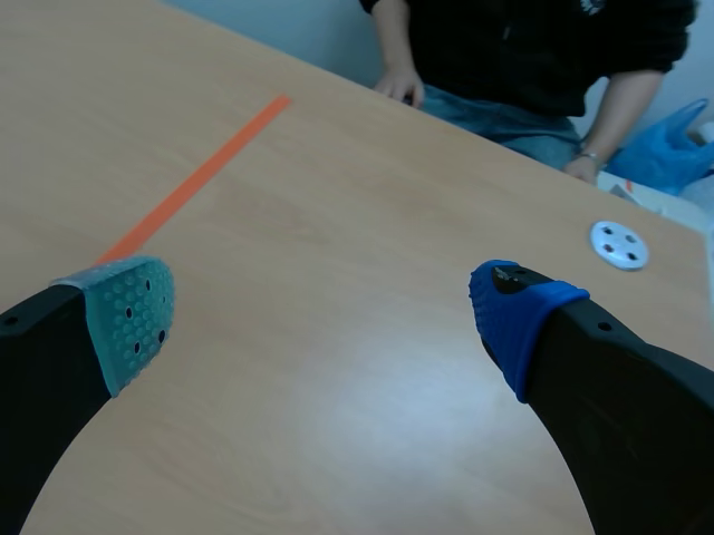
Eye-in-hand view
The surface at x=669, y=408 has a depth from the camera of 6.3 centimeters.
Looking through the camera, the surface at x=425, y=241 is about 49.5 centimeters away.
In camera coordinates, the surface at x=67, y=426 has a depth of 8.9 centimeters.
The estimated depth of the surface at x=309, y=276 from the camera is 43.4 centimeters.
